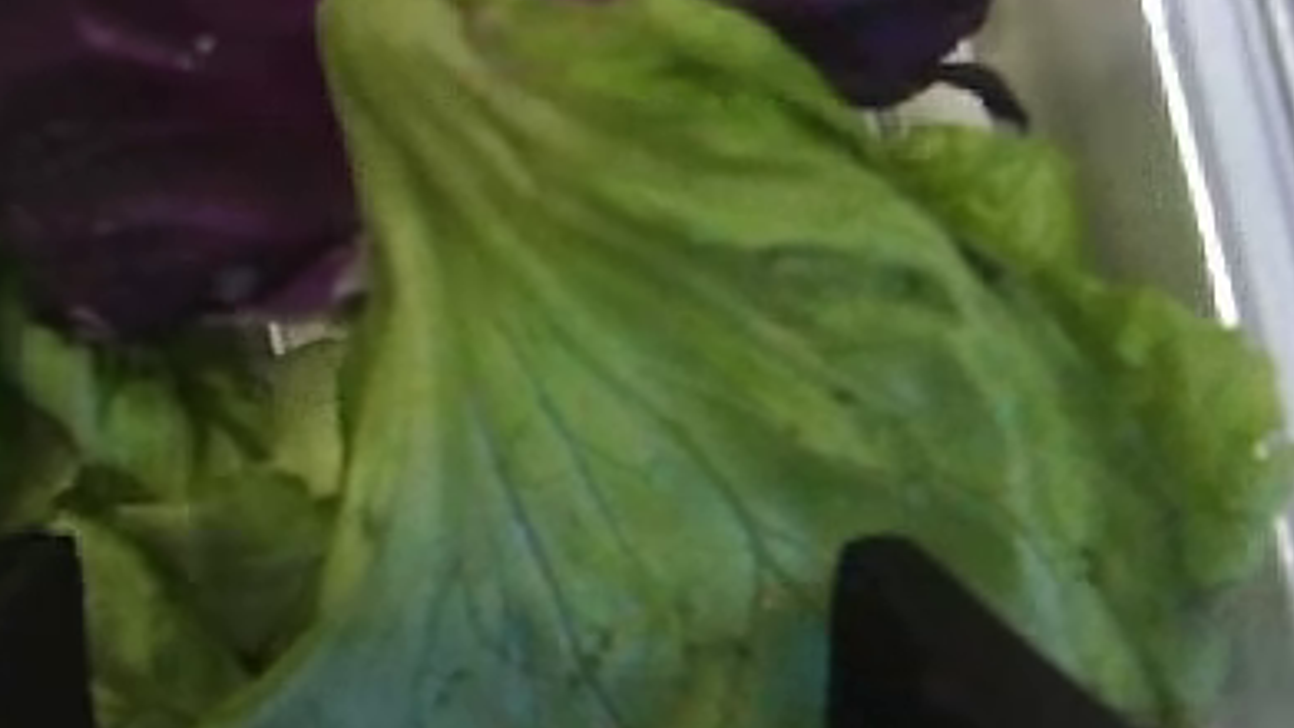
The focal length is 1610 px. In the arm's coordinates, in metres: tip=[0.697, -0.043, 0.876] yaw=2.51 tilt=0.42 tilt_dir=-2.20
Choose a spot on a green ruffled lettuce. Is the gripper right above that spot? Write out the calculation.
Green ruffled lettuce: pixel (719, 464)
Going straight down, the gripper lands at: (459, 624)
Gap right in the image ≈ 0.022 m
Gap up in the image ≈ 0.012 m
Image right, in the arm's axes = (cos(yaw), sin(yaw)) = (cos(2.51), sin(2.51)) = (-0.807, 0.590)
Image up, in the arm's axes = (-sin(yaw), cos(yaw)) = (-0.590, -0.807)
Move = gap right × image right + gap up × image up = 0.022 × (-0.807, 0.590) + 0.012 × (-0.590, -0.807) = (-0.025, 0.003) m
Goal = tip + move = (0.697, -0.043) + (-0.025, 0.003) = (0.672, -0.040) m
Distance to move = √((-0.025)² + 0.003²) = 0.025 m
Lined up (within 0.02 m)? 0.025 ≥ 0.02, so no
